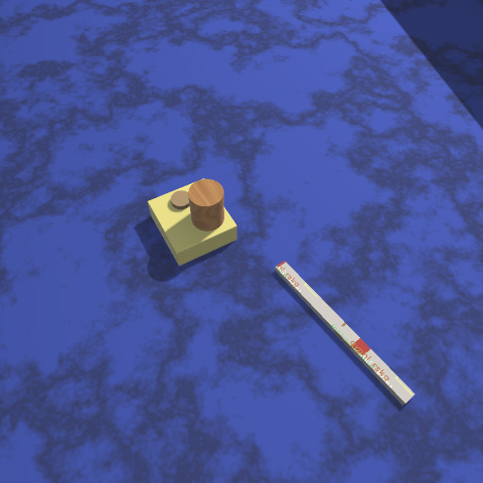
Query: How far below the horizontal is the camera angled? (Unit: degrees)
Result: approx. 56°
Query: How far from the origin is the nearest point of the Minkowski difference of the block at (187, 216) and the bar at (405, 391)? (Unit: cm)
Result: approx. 6.2 cm
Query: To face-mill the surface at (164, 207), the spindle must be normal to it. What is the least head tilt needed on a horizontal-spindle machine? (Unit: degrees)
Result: approx. 90°
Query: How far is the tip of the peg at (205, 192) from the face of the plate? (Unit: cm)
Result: approx. 4.7 cm
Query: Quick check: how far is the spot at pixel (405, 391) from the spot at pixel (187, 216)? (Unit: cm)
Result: approx. 29.7 cm
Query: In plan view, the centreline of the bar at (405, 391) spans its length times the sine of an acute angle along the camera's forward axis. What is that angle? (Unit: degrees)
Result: approx. 52°
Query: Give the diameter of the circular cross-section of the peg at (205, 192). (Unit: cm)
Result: approx. 3.9 cm
